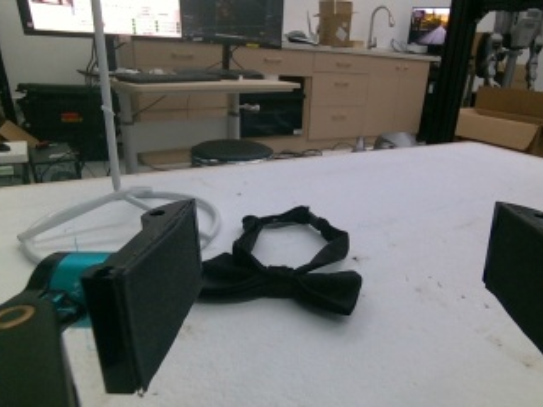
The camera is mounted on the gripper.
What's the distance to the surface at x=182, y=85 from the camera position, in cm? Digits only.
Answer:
143
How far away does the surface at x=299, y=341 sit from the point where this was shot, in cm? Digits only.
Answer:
18
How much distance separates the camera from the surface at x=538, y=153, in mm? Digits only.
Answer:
1788
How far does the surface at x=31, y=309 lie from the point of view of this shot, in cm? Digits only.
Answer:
6
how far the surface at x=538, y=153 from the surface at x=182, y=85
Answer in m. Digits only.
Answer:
1.78
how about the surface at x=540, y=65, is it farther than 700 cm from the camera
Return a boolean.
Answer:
false
